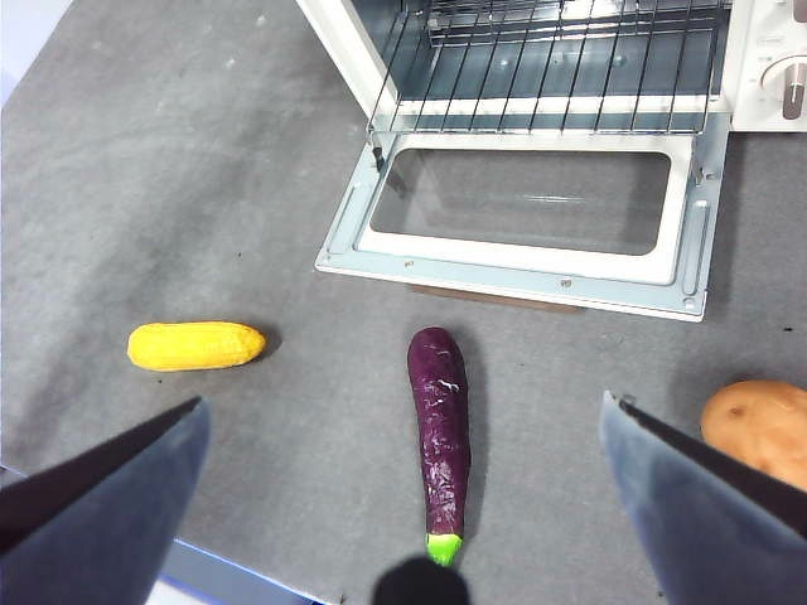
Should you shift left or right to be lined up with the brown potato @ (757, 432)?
right
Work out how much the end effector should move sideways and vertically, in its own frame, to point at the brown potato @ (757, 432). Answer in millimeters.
right: 183 mm, down: 103 mm
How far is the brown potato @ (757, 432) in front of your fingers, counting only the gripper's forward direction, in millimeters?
142 mm
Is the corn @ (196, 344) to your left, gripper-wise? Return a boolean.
true
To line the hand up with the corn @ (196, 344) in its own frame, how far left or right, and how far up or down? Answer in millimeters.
left: 183 mm, down: 136 mm
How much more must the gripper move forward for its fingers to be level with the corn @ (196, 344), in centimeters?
32.0 cm
